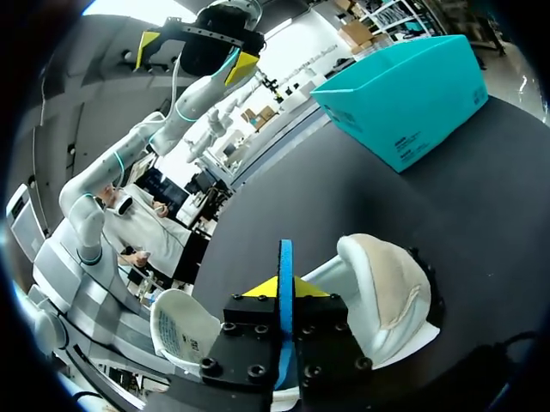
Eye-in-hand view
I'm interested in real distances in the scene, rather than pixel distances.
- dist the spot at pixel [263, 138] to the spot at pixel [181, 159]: 426 cm
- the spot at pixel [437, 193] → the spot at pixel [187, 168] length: 581 cm
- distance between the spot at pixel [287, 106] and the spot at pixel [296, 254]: 182 cm
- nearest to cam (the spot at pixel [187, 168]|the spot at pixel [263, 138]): The spot at pixel [263, 138]
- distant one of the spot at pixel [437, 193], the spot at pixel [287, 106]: The spot at pixel [287, 106]
